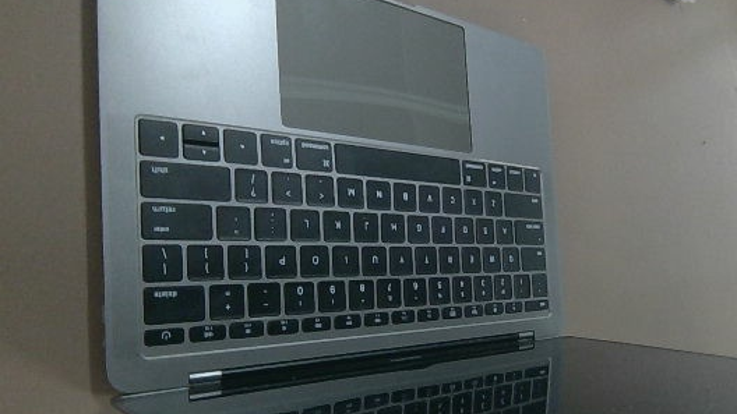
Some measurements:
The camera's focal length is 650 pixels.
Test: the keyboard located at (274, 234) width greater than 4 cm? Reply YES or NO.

YES

